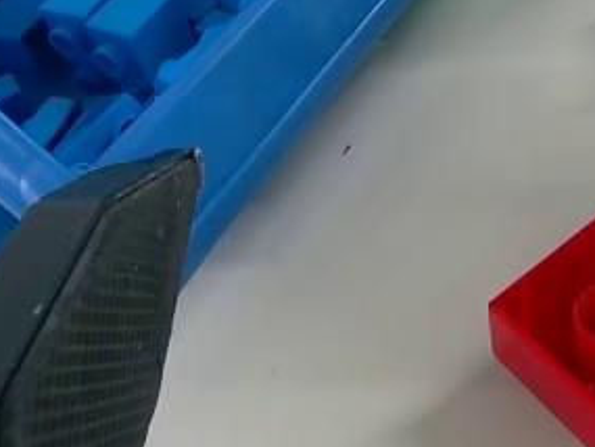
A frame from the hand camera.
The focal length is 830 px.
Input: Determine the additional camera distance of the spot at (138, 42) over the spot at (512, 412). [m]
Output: 0.059 m
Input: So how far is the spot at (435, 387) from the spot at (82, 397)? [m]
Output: 0.117 m
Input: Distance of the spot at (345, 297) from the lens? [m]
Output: 0.198 m
